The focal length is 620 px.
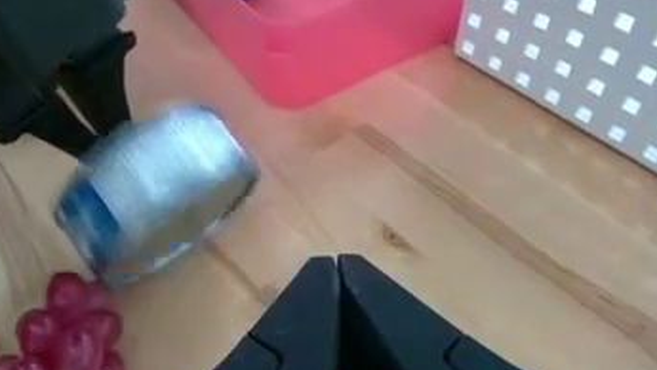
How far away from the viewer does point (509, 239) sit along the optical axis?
0.31 metres

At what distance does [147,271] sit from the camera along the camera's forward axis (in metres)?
0.28

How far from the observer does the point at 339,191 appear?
32.8 cm

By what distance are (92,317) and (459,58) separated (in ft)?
0.90

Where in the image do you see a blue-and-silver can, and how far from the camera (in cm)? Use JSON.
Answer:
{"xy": [159, 189], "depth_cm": 22.2}

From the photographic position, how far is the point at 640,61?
1.011ft

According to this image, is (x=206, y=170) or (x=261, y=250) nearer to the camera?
(x=206, y=170)

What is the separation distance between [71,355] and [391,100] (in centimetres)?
23.2

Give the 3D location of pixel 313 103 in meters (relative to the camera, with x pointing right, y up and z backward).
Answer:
(-0.010, 0.048, -0.371)

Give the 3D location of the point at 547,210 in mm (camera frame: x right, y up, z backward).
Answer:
(110, -13, -322)

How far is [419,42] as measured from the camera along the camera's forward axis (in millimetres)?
390

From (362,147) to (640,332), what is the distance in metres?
0.16

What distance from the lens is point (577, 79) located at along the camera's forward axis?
34.0 cm

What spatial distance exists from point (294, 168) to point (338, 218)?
0.133ft

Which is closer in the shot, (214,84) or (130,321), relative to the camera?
(130,321)

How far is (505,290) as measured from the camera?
0.29m

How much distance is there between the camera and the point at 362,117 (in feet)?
1.20

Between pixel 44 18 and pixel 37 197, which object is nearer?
pixel 44 18
